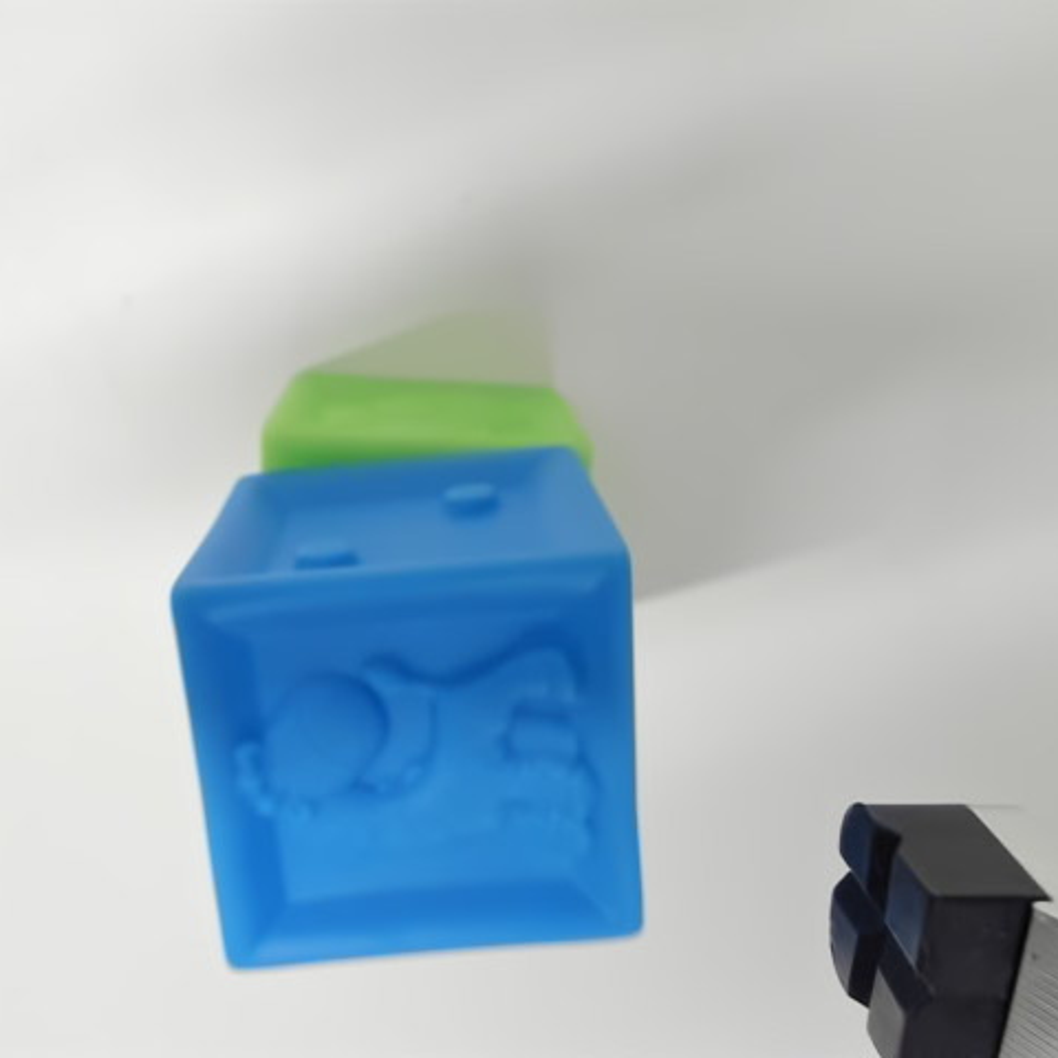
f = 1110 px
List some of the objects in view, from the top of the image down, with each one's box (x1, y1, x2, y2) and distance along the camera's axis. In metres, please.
green toy block: [262, 370, 593, 472], 0.194 m
blue toy block: [172, 450, 641, 968], 0.135 m

